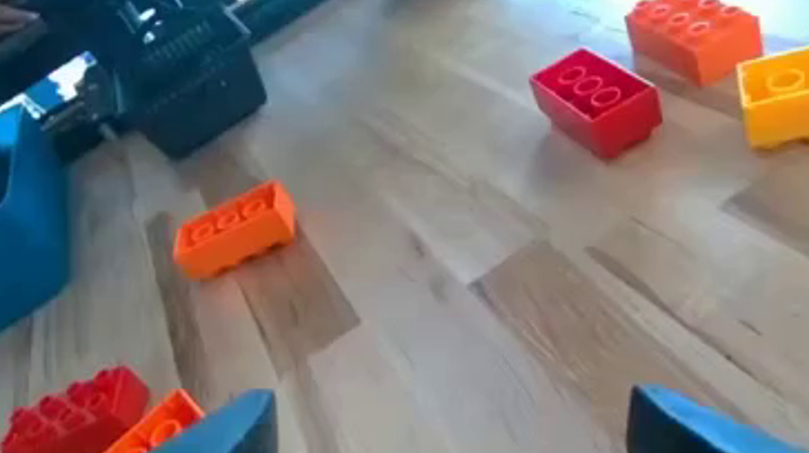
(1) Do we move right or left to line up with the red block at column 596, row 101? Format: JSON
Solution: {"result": "right"}
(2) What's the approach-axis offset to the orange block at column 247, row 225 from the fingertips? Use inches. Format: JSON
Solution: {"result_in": 10.6}
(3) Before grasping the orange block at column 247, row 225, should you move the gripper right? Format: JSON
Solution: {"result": false}
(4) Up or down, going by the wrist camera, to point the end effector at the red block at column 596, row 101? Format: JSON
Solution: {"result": "up"}
